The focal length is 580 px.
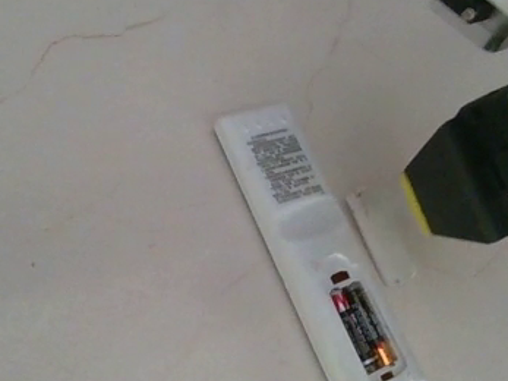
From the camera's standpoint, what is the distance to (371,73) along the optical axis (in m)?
0.404

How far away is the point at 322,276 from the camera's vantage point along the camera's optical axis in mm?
300

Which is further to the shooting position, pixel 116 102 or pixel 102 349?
pixel 116 102

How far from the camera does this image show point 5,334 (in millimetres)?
250

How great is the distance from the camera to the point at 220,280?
29.8cm

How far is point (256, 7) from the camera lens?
39.1cm

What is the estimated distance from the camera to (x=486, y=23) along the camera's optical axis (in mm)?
264

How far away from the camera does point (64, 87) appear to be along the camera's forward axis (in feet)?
1.030

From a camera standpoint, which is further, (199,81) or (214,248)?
(199,81)

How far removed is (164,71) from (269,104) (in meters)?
0.067

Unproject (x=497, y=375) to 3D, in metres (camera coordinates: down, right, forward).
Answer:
(0.110, 0.145, 0.336)

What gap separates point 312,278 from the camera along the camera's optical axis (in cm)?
29.8

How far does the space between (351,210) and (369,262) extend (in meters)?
0.034

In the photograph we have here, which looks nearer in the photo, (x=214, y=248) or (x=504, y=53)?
(x=214, y=248)

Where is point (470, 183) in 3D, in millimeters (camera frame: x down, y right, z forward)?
(-3, 98, 262)

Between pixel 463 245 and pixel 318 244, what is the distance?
11.7cm

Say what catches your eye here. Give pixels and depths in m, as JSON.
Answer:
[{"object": "remote control", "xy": [290, 199], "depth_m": 0.313}, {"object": "batteries", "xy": [364, 324], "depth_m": 0.296}]

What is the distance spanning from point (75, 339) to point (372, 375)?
14.7 cm
